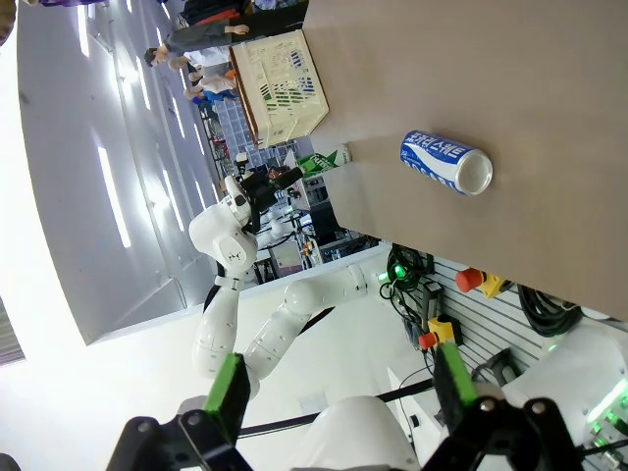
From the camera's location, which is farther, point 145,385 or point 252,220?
point 145,385

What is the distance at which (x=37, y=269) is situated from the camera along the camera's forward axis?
1.68m

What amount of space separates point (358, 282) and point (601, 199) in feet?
2.72

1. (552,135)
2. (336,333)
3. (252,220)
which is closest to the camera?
(552,135)

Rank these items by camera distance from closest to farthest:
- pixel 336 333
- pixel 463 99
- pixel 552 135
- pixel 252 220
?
pixel 552 135
pixel 463 99
pixel 252 220
pixel 336 333

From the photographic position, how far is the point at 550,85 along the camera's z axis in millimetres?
232

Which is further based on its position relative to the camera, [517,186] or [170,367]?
[170,367]

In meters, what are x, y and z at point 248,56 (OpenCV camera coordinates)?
(-0.139, -0.472, 0.797)

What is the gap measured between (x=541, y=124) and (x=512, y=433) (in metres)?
0.29

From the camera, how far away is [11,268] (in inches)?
66.17

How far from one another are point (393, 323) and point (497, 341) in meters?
0.98

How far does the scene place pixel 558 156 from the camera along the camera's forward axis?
0.835 feet

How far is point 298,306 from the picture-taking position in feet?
3.18

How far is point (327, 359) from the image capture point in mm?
1588

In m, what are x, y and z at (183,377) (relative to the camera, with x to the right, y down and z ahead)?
(-0.590, 0.641, 1.599)

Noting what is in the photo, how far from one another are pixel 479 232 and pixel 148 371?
1.68 metres

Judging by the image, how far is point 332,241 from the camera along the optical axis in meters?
2.59

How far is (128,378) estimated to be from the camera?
161.8cm

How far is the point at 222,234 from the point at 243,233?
5.0 cm

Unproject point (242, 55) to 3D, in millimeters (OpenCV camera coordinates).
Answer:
(-154, -475, 796)

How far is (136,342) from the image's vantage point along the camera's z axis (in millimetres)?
1601

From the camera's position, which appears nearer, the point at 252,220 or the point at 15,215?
the point at 252,220

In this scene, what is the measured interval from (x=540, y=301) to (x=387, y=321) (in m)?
1.18
